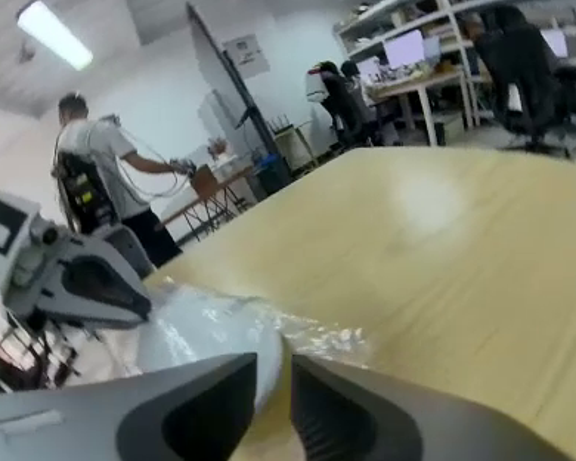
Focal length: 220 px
> The surface at (254,449): less than 3 inches from camera?
[A] Yes
[B] No
B
> The surface at (327,305): less than 20 inches from camera?
[A] No
[B] Yes
B
> The surface at (152,68): less than 45 inches from camera?
[A] Yes
[B] No
B
